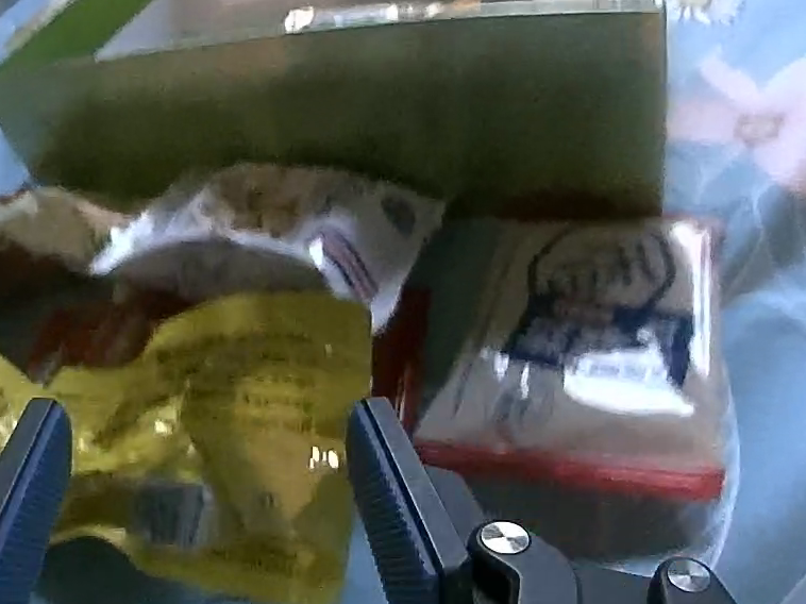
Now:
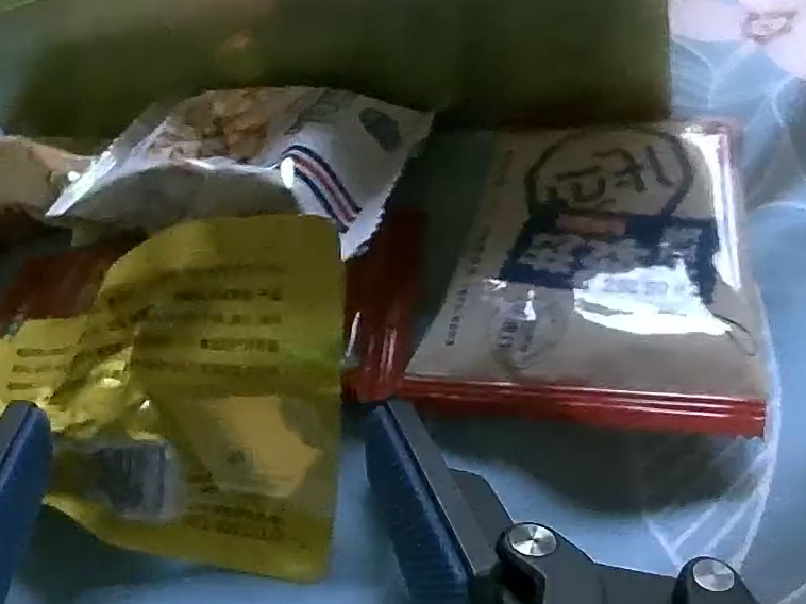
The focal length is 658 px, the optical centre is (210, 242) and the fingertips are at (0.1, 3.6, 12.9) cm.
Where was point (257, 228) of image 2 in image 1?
[295, 303]
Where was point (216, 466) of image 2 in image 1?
[247, 508]
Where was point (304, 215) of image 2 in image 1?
[335, 294]
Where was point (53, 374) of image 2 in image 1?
[95, 419]
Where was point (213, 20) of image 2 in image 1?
[242, 98]
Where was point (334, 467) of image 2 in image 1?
[350, 511]
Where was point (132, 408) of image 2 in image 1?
[178, 453]
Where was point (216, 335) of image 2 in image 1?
[255, 393]
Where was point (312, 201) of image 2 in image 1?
[339, 280]
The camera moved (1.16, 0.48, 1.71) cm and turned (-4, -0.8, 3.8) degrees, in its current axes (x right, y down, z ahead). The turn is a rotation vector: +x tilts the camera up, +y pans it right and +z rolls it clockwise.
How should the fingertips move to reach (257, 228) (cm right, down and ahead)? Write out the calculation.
Same point in image 1: (295, 303)
Lens distortion: small
Without the rotation = (295, 303) rotated by (4, 0.8, -3.8) degrees = (306, 251)
Parallax in x = 306 - 257 = 49 px
Pixels from centre = 306 - 210 = 96 px
Depth = (focal length * move right - pixels from centre * move ahead) / parallax = (658 * 1.16 - 96 * 1.71) / 49 = (763.28 - 164.16) / 49 = 599.12 / 49 = 12.2 cm
Right of the camera = (x - centre x) * depth / focal length = (257 - 210) * 12.2 / 658 = 0.9 cm
Down from the camera = (y - centre y) * depth / focal length = (228 - 242) * 12.2 / 658 = -0.3 cm
Offset = (right, down, depth) - fingertips = (0.9, -0.3, 12.2) - (0.1, 3.6, 12.9) = (0.8, -3.9, -0.7) cm
Is that point where the fingertips would close? no
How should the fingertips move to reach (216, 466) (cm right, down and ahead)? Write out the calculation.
Same point in image 1: (247, 508)
Lens distortion: small
Without the rotation = (247, 508) rotated by (4, 0.8, -3.8) degrees = (271, 453)
Parallax in x = 271 - 216 = 55 px
Pixels from centre = 271 - 210 = 61 px
Depth = (focal length * move right - pixels from centre * move ahead) / parallax = (658 * 1.16 - 61 * 1.71) / 55 = (763.28 - 104.31) / 55 = 658.97 / 55 = 12.0 cm
Right of the camera = (x - centre x) * depth / focal length = (216 - 210) * 12.0 / 658 = 0.1 cm
Down from the camera = (y - centre y) * depth / focal length = (466 - 242) * 12.0 / 658 = 4.1 cm
Offset = (right, down, depth) - fingertips = (0.1, 4.1, 12.0) - (0.1, 3.6, 12.9) = (0.0, 0.5, -0.9) cm
Is that point where the fingertips would close? yes
